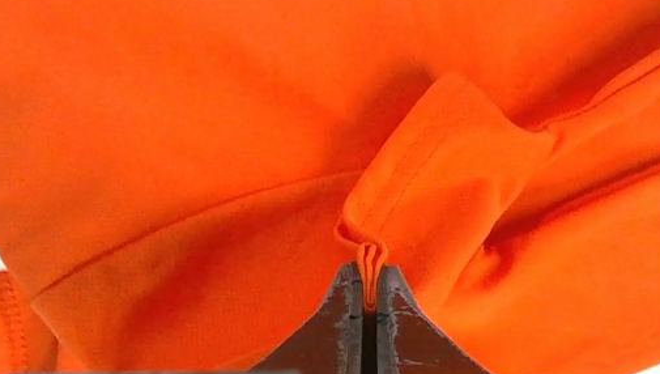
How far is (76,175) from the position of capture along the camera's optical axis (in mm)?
203

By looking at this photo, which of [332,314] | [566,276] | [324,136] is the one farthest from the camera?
[566,276]

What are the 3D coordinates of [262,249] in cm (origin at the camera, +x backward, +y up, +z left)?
(-21.8, -2.4, 2.6)

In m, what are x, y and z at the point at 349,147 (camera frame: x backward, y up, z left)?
(-0.228, 0.016, -0.008)

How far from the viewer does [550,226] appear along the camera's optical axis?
244mm

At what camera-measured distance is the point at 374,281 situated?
0.127 meters

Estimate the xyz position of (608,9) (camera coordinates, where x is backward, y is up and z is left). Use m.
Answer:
(-0.244, 0.079, -0.125)

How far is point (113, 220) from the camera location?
8.27 inches

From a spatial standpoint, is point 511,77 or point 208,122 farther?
point 511,77

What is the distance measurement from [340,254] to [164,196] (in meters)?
0.069

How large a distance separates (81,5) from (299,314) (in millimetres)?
130

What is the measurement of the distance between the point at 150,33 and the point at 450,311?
0.159 metres

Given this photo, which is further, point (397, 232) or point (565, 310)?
point (565, 310)

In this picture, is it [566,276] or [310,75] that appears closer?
[310,75]

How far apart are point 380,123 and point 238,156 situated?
0.058 meters

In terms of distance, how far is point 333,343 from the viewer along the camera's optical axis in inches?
3.60

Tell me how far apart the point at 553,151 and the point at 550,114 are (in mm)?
18

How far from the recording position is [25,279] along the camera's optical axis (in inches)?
8.02

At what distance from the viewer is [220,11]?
0.672ft

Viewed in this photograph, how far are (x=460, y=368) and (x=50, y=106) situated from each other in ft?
0.562

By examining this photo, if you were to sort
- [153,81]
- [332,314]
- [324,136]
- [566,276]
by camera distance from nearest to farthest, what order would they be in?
[332,314] < [153,81] < [324,136] < [566,276]

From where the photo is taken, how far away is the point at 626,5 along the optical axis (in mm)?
245

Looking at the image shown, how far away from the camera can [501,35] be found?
0.235 metres
